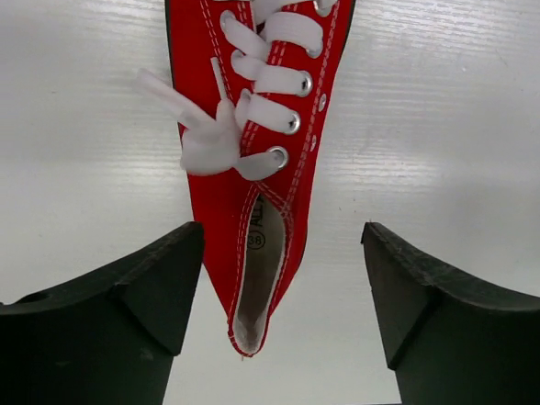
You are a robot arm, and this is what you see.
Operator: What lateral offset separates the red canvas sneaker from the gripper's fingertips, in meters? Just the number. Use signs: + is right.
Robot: -0.009
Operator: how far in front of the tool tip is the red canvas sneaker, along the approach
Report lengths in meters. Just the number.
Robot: 0.054
